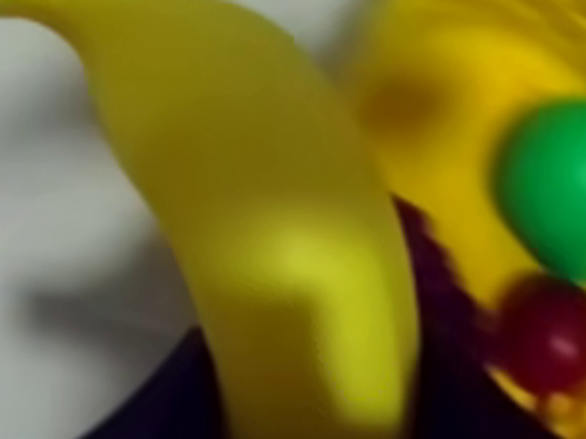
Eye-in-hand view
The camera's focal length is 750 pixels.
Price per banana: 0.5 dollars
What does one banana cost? 0.5 dollars
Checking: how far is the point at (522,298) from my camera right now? About 282 mm.
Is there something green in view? Yes, there is a green object on the right.
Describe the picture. A blurry close-up shows a yellow banana-like object in front of a yellow item, with a round green object and a dark red one at the right.
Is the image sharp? No, quite blurry
